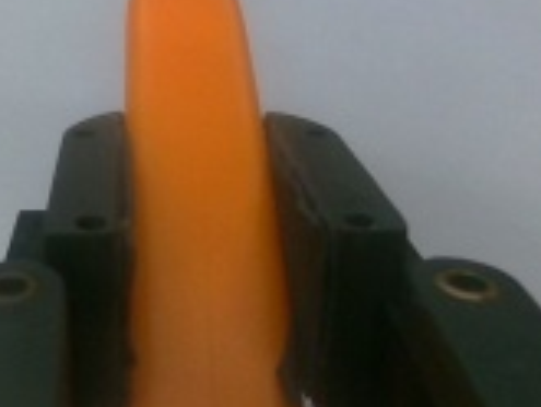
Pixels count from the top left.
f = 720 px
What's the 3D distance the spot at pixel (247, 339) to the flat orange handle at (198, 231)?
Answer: Around 0.015 meters, point to point.
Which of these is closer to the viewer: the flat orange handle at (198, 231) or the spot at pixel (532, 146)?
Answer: I'd say the flat orange handle at (198, 231).
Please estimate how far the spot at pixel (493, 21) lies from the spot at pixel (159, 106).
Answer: Roughly 0.193 meters in a straight line.
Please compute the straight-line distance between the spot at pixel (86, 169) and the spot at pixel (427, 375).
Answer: I get 0.047 meters.
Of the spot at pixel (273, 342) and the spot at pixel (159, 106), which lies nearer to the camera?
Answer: I'd say the spot at pixel (273, 342).
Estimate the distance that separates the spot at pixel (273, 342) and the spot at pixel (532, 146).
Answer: roughly 0.173 meters
